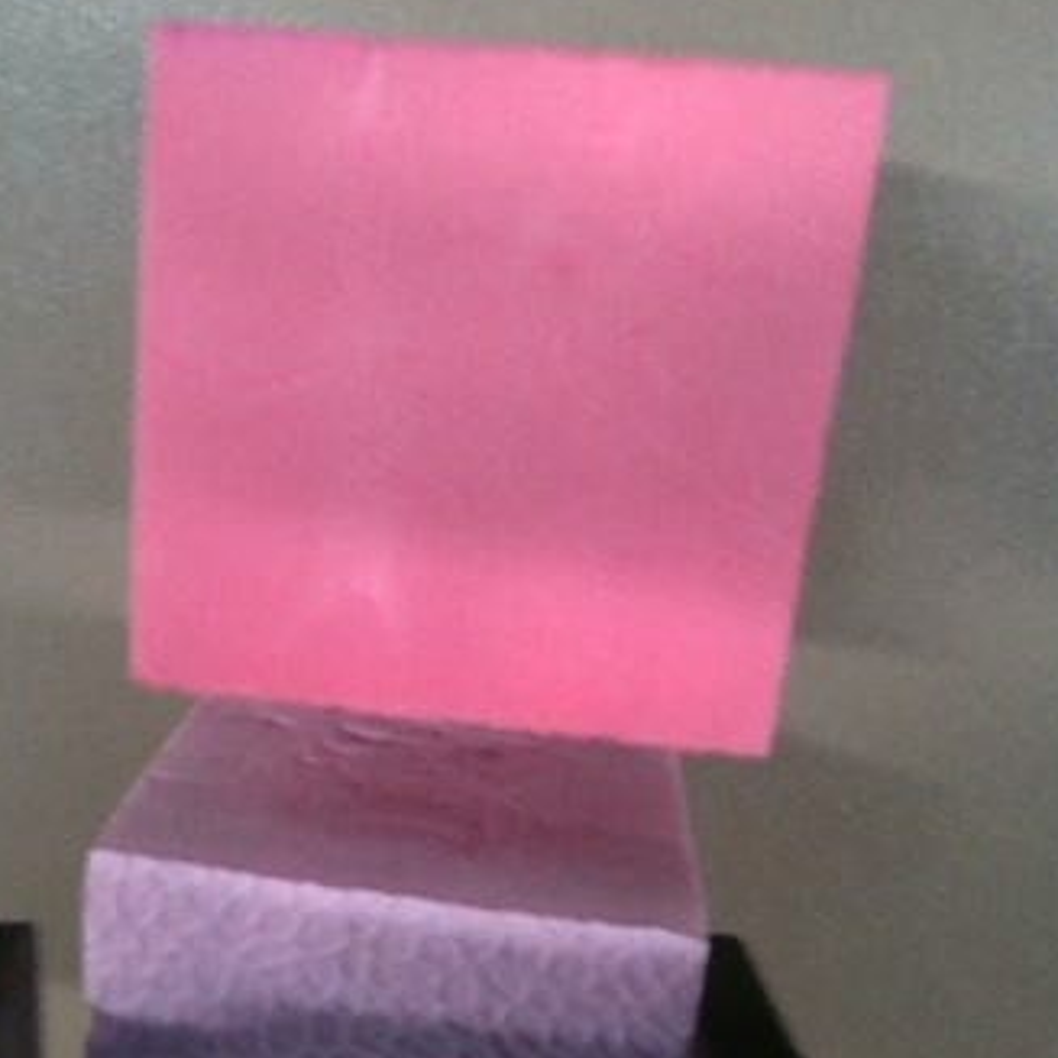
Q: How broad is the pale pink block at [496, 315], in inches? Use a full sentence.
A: To grasp the pale pink block at [496, 315], the gripper must open about 2.3 inches.
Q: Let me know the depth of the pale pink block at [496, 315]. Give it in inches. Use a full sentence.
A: Looking through the camera, the pale pink block at [496, 315] is about 4.2 inches away.
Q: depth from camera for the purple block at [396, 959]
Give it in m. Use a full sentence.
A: The distance from the camera to the purple block at [396, 959] is 0.119 metres.
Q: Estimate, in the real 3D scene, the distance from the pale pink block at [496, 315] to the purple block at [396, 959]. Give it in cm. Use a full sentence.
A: Measured in 3D, the distance from the pale pink block at [496, 315] to the purple block at [396, 959] is 6.1 centimetres.
